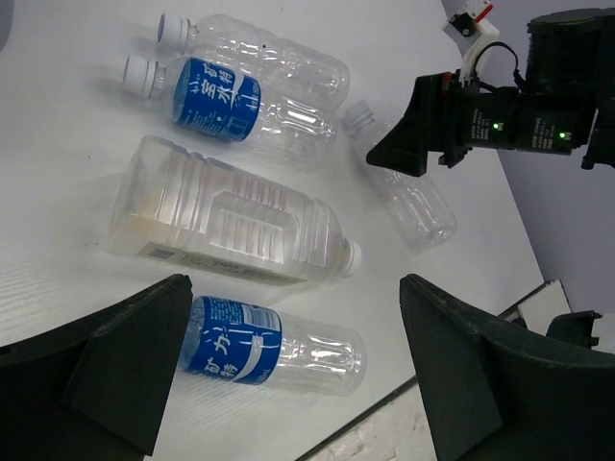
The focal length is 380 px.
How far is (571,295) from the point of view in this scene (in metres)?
0.755

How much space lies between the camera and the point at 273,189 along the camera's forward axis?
0.319 meters

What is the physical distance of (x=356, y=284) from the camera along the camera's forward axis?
0.448 meters

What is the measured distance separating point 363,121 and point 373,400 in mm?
360

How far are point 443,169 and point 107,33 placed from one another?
49.9 cm

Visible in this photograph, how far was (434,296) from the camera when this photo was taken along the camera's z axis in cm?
11.1

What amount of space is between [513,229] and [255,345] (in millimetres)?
613

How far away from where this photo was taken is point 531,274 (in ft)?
2.331

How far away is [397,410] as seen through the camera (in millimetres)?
436

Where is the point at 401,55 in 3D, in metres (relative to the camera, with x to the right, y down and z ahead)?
(0.154, -0.305, 0.630)

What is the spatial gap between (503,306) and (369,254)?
30.6 centimetres

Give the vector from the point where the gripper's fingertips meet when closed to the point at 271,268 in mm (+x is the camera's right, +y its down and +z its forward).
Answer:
(-26, 10, 157)

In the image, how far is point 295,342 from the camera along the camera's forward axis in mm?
314

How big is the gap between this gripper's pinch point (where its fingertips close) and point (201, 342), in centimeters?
15.6

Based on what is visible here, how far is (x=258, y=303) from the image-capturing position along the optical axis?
1.210 feet

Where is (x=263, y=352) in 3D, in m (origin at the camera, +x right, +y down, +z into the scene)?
(-0.036, 0.091, 0.293)

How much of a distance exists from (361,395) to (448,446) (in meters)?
0.340

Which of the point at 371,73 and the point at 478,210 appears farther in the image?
the point at 478,210

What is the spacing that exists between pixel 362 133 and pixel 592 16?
10.82 inches

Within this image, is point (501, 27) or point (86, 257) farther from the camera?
point (501, 27)

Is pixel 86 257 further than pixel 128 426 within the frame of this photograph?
Yes

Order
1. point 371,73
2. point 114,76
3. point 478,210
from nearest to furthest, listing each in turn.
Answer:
point 114,76
point 371,73
point 478,210

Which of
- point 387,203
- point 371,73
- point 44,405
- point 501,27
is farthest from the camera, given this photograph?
point 501,27

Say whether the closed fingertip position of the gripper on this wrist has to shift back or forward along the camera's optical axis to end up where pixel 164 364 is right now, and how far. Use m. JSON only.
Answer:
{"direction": "back", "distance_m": 0.029}

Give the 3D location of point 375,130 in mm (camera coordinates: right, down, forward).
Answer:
(94, -152, 540)

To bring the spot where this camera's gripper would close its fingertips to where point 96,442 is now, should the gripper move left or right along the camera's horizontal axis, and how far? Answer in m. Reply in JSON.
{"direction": "left", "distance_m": 0.042}

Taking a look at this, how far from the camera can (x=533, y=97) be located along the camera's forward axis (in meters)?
0.340
